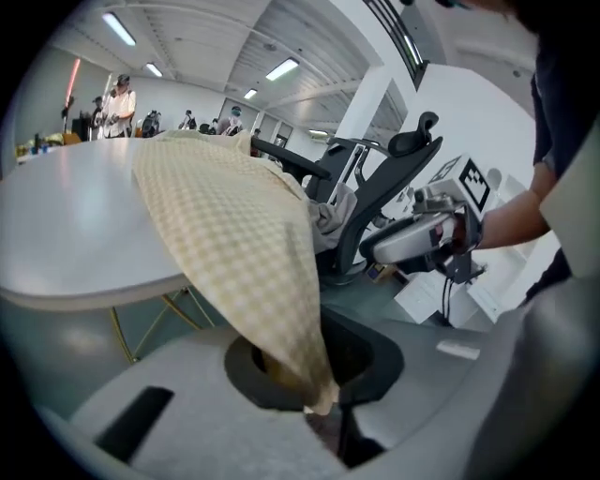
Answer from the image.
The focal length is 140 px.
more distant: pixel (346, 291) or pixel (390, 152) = Pixel (346, 291).
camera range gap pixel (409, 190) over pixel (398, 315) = 17.2 cm.
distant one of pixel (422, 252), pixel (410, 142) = Pixel (410, 142).
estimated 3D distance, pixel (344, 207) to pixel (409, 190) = 124.6 cm.
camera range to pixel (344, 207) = 57.8 cm.
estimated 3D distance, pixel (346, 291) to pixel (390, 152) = 108.1 cm.
